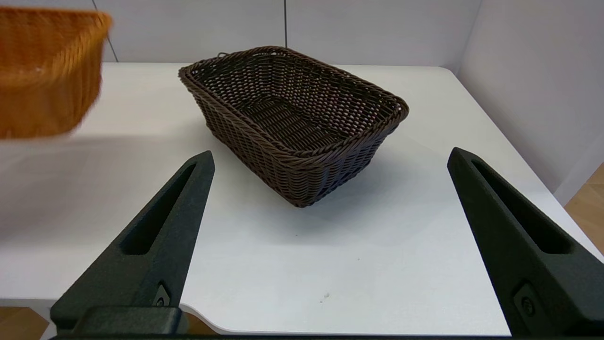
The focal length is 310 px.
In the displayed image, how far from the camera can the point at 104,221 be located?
1.232 ft

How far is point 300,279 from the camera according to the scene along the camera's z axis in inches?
12.40

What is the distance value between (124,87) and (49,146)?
0.790ft

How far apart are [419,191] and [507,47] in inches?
15.16

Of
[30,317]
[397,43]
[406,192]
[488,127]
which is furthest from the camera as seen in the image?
[397,43]

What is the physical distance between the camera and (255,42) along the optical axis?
0.73 m

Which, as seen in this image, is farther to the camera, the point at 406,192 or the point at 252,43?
the point at 252,43

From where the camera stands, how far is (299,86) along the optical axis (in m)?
0.55

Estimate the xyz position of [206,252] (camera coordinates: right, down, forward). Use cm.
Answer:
(-10.7, 9.0, 34.1)

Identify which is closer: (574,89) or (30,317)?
(30,317)

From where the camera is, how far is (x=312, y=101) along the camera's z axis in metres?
0.54

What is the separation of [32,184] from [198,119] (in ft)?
0.86

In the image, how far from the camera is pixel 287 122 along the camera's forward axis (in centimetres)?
54.1

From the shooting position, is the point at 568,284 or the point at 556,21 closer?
the point at 568,284

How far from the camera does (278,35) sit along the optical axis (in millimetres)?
724

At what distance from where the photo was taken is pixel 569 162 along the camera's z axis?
0.45 meters

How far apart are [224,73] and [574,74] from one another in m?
0.53

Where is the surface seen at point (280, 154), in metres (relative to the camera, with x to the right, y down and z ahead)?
(-0.024, -0.018, 0.324)

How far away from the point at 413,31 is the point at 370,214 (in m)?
0.54

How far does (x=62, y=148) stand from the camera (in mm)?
500

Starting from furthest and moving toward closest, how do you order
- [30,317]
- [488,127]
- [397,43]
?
[397,43]
[488,127]
[30,317]

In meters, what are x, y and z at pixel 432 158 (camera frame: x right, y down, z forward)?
(0.205, -0.021, 0.481)

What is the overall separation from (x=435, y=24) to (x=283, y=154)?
1.969 ft
